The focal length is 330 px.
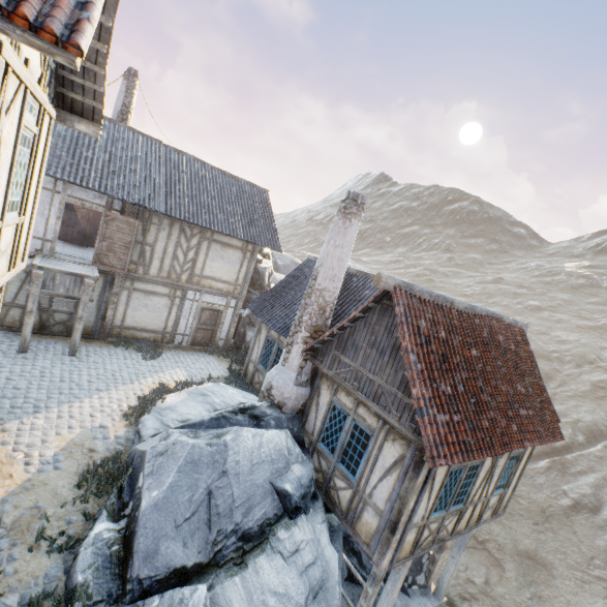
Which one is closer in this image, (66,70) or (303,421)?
(66,70)

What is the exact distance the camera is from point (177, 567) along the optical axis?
5.42 metres

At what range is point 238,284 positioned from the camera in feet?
54.3

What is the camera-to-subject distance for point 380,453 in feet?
25.1

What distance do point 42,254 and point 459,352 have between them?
46.6ft

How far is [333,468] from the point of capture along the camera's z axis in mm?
8649

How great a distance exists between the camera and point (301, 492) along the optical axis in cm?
786

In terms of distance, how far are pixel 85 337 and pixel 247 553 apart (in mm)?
11106

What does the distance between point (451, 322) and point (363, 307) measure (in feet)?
8.26

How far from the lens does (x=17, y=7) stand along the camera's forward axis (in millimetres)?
2754

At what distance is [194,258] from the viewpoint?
15.0m

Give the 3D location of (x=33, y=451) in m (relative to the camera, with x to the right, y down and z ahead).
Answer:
(-6.01, 3.29, 7.25)

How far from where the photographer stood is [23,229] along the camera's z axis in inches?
225

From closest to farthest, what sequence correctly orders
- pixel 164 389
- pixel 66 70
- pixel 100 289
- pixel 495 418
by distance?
pixel 66 70
pixel 495 418
pixel 164 389
pixel 100 289

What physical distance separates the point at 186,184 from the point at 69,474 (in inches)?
478

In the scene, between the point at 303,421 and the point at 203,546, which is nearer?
the point at 203,546

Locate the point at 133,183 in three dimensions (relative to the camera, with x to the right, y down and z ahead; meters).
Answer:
(-6.70, -4.73, 13.03)

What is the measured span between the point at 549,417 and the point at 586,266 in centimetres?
8601

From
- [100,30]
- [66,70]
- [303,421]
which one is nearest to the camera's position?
[100,30]

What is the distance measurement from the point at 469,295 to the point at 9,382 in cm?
6650

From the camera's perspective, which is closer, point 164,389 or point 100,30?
point 100,30

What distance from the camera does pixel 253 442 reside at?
7818 mm

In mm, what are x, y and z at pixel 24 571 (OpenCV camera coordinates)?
(-4330, 4152, 5033)
